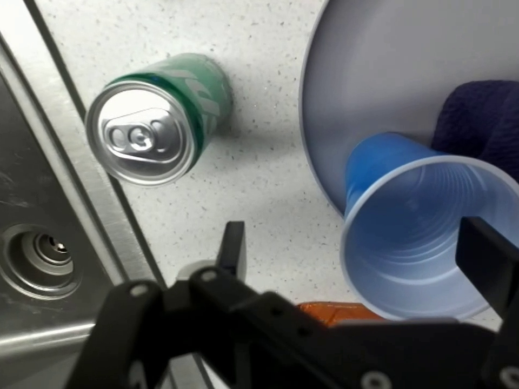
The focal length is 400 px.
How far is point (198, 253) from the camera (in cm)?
34.5
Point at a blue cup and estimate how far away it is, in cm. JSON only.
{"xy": [417, 187], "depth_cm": 28.1}
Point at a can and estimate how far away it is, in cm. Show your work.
Position in the image: (159, 109)
Opposite edges: (142, 69), (183, 174)
Span in pixels = sqrt((183 - 142)^2 + (174 - 69)^2) = 113 px
Real span ≈ 5.4 cm
Distance from the camera = focal length * real span / span in pixels = 400 * 5.4 / 113 = 19.1 cm
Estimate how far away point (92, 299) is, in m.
0.457
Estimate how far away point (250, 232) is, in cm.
33.2
